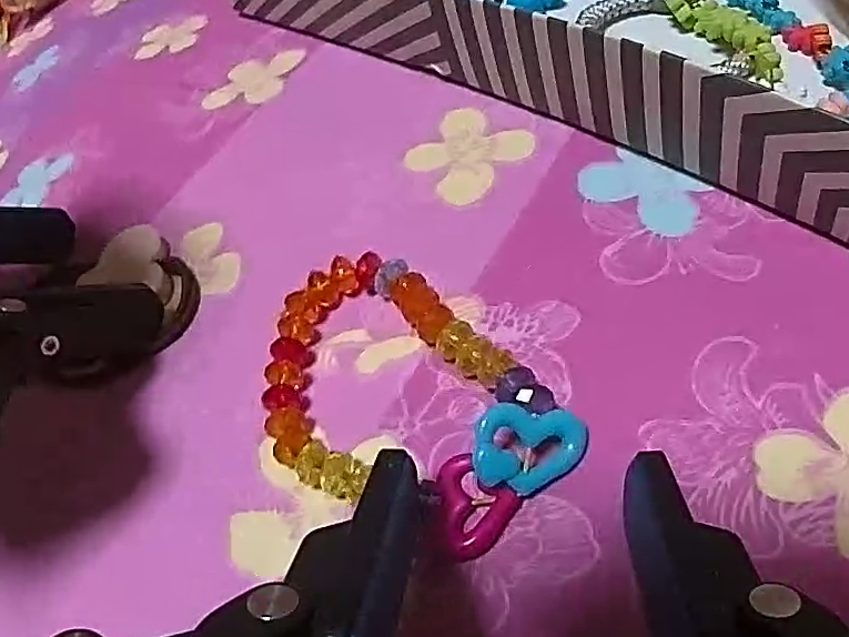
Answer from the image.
Question: Find the depth of the blue heart charm at pixel (493, 464). Tell me briefly.
Answer: From the lens, the blue heart charm at pixel (493, 464) is about 13.2 centimetres away.

Question: How wide should I open the fingers to get around the blue heart charm at pixel (493, 464)? Tell me briefly.
Answer: In reality, the blue heart charm at pixel (493, 464) is 2.1 centimetres wide.

Question: Depth reading at the pink heart charm at pixel (468, 535)? Tell me briefly.
Answer: In camera coordinates, the pink heart charm at pixel (468, 535) has a depth of 12.7 centimetres.

